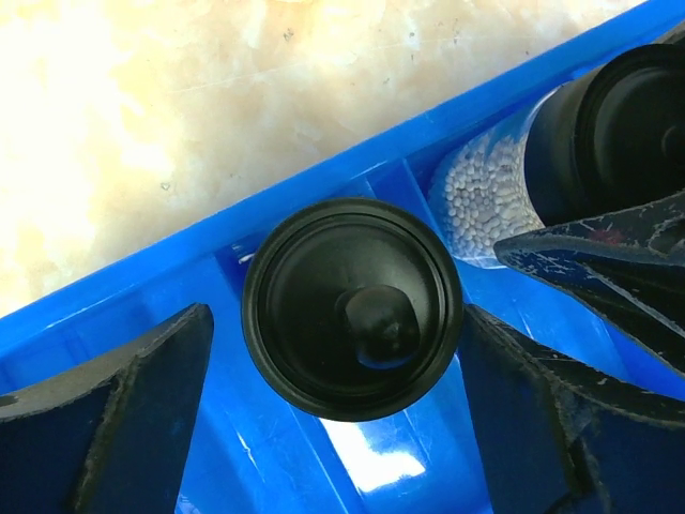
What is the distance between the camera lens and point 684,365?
0.399ft

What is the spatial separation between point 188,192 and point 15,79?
0.099m

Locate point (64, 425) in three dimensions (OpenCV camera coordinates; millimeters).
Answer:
(-41, 25, 66)

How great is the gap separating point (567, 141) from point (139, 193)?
7.52 inches

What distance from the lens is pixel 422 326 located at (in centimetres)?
12.6

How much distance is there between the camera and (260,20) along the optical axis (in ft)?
0.781

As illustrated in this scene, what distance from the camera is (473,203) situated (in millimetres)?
184

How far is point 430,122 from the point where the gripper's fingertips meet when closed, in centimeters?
7.5

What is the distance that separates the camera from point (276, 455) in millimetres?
231

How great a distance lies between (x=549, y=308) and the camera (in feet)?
0.829

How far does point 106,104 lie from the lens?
0.743 feet

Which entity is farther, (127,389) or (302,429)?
(302,429)

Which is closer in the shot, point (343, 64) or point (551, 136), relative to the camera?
point (551, 136)

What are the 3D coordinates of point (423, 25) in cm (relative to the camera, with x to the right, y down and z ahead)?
(4.4, -12.5, 25.0)

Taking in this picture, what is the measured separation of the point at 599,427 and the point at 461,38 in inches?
9.22

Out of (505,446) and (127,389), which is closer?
(127,389)

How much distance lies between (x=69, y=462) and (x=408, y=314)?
0.075m

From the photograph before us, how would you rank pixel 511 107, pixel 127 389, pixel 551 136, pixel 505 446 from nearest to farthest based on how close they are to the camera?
pixel 127 389, pixel 505 446, pixel 551 136, pixel 511 107

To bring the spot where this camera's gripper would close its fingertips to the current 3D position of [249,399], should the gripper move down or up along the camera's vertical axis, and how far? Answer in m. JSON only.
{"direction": "down", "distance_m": 0.052}

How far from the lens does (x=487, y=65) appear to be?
0.836 feet

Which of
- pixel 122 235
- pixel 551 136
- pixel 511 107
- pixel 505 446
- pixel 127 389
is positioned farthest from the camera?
pixel 122 235

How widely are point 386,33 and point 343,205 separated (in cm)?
16.3

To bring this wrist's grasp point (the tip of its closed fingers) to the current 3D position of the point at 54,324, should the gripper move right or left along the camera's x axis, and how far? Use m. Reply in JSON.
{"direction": "left", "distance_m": 0.089}

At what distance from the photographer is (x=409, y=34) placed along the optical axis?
0.249 metres

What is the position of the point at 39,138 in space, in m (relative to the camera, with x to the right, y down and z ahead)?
(-0.149, -0.058, 0.222)

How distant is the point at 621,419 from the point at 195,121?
22.2cm

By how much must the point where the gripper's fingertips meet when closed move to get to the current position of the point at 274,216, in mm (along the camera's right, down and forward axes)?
(-20, -33, 6)
